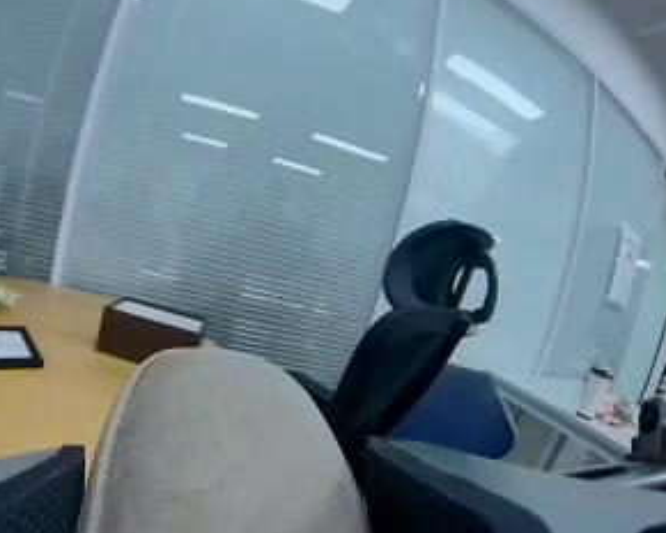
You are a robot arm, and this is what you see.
### What's the depth of the spot at pixel x=318, y=495 in this frame, in mm?
74

### Range to the case @ x=152, y=331, in mm?
573

### Depth to the spot at pixel x=366, y=145, please. Give it in mm.
1191

